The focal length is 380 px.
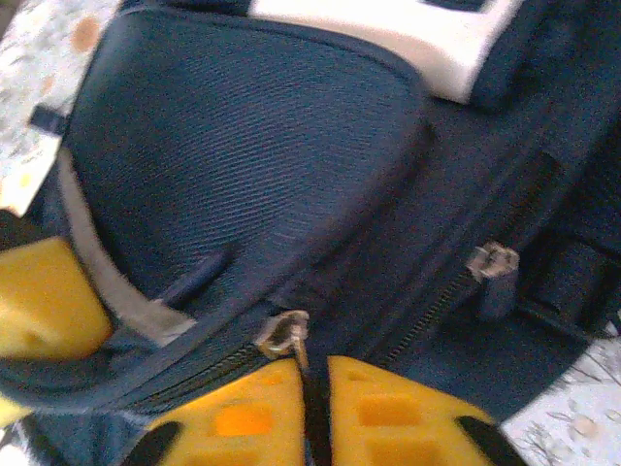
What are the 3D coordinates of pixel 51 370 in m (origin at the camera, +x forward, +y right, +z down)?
(0.101, -0.070, 0.037)

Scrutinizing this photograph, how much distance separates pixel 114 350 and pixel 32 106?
420 millimetres

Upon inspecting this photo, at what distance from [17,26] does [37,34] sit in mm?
44

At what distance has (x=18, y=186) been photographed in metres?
0.390

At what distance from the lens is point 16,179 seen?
39.4cm

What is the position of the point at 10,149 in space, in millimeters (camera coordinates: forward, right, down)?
(407, -330, -90)

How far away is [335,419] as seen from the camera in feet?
0.208

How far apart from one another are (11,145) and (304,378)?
0.481m

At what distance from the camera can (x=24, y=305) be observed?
0.095 metres

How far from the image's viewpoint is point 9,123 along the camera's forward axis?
41.6cm

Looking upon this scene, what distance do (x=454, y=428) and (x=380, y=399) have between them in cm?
1.5

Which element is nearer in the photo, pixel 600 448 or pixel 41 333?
pixel 41 333

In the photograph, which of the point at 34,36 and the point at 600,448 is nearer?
the point at 600,448

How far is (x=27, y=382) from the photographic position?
0.097m

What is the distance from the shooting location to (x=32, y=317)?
0.096 metres

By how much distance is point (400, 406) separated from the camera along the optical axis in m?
0.071

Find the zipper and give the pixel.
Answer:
(427, 301)

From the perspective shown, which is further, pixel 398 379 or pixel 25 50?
pixel 25 50
